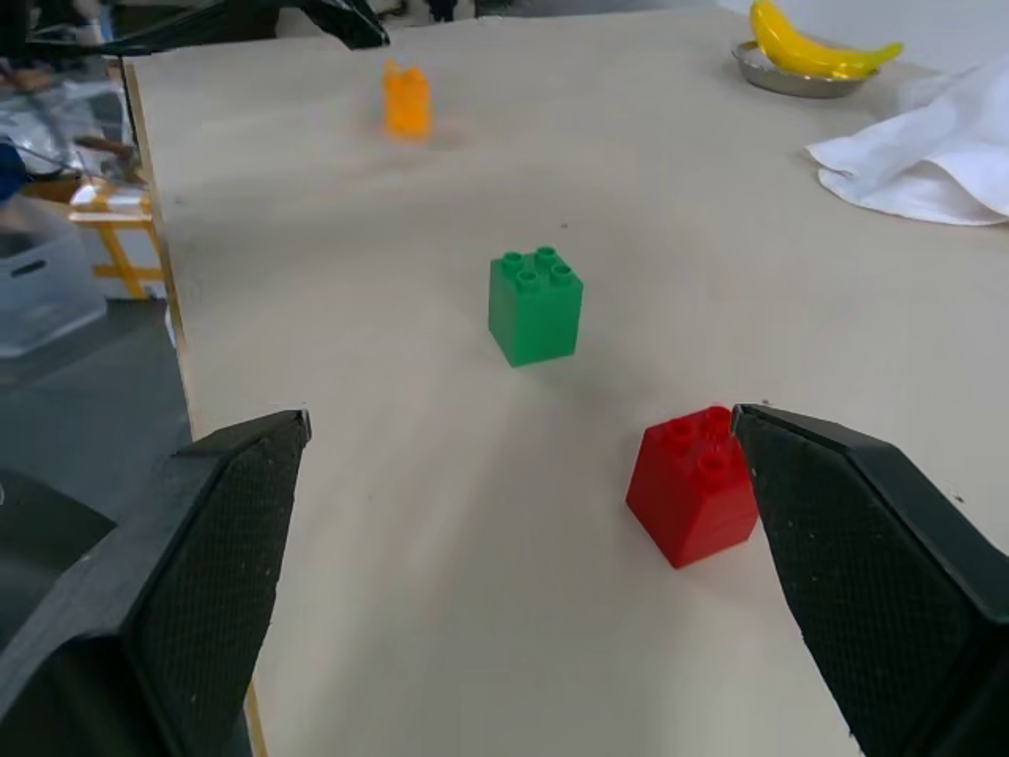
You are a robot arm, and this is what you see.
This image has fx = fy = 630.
I'd like to know the width of the orange cube.
36 mm

how long is the thing, the orange cube
50 mm

